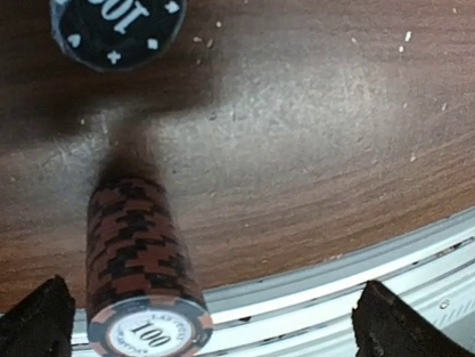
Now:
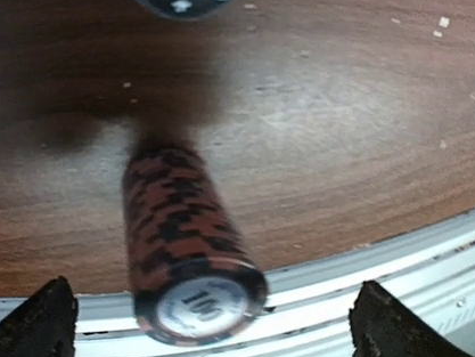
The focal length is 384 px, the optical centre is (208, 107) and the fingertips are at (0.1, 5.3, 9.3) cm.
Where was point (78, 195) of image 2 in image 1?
[49, 222]
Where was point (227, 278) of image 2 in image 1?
[168, 312]
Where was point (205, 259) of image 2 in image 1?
[144, 297]
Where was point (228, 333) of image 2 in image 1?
[179, 356]
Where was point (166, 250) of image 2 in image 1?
[112, 286]
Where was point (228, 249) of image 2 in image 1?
[168, 286]
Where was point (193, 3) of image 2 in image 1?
[124, 55]
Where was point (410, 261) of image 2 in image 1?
[388, 269]
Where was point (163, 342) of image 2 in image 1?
out of view
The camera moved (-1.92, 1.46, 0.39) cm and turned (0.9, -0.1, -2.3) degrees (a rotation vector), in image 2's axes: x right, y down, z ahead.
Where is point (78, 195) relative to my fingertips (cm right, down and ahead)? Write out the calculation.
In image 1: (49, 222)
Lens distortion: too large to triangulate
Estimated depth ≈ 15.5 cm
Right of the camera ≈ -5.6 cm
Down from the camera ≈ 3.8 cm
From the fingertips = (right, down, depth) - fingertips = (-5.6, 3.8, 15.5) - (0.1, 5.3, 9.3) = (-5.7, -1.5, 6.2) cm
Between the fingers? no
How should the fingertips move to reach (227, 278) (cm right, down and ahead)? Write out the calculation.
In image 1: (168, 312)
Lens distortion: too large to triangulate
Estimated depth ≈ 9.6 cm
Right of the camera ≈ 0.5 cm
Down from the camera ≈ 4.6 cm
From the fingertips = (right, down, depth) - fingertips = (0.5, 4.6, 9.6) - (0.1, 5.3, 9.3) = (0.4, -0.7, 0.3) cm
Between the fingers? maybe
